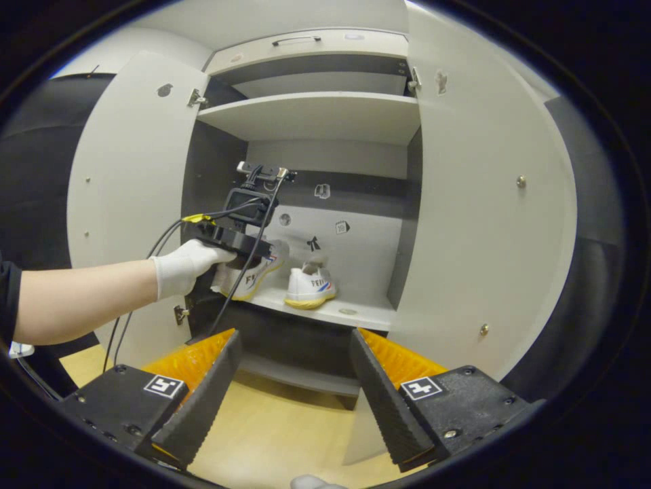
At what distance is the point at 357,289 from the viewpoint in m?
0.617

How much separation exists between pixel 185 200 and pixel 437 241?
48.7cm

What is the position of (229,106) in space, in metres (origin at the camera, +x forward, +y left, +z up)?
(0.338, 0.189, 0.337)

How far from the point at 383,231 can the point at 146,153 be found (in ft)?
1.954

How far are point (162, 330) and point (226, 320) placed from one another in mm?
246

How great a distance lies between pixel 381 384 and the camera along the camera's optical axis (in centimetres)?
8.3

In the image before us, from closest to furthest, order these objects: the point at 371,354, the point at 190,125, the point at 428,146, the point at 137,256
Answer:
the point at 371,354
the point at 428,146
the point at 137,256
the point at 190,125

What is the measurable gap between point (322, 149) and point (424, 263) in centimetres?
47.7

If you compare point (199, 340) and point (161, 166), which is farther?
point (199, 340)

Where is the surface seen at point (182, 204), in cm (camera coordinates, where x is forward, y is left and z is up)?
(39.4, 31.0, 10.3)

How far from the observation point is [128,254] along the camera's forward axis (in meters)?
0.265

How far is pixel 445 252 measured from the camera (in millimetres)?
207

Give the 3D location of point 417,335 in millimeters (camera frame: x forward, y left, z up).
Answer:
(225, -116, -122)

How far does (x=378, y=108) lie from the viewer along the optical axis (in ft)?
1.072

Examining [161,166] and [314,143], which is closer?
[161,166]

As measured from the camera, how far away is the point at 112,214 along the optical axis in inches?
8.74

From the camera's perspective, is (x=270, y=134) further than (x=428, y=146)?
Yes

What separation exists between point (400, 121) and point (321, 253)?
44.8cm

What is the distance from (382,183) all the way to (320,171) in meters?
0.179

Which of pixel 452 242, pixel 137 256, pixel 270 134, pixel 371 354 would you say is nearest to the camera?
pixel 371 354

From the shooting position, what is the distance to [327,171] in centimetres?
58.3

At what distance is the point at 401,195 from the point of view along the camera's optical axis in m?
0.550

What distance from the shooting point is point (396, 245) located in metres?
0.576
